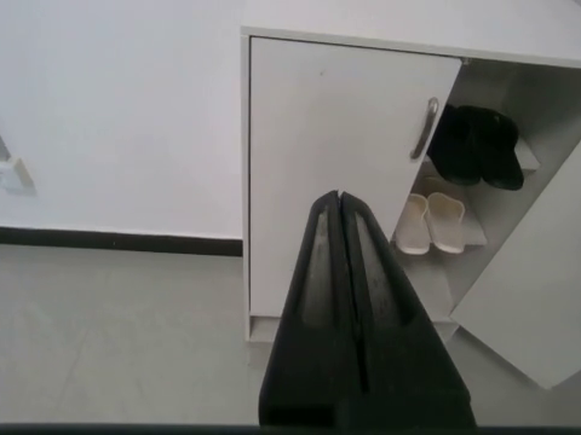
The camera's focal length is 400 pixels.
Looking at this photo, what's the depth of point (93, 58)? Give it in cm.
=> I'd say 71.0 cm.
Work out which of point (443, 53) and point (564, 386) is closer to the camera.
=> Point (443, 53), I think.
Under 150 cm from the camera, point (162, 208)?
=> yep
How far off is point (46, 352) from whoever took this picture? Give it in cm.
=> Its depth is about 89.2 cm.
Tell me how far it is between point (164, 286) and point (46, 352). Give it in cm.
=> It's about 27.8 cm.
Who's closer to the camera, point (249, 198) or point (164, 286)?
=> It's point (249, 198).
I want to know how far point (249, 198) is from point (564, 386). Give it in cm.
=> Around 90.7 cm.
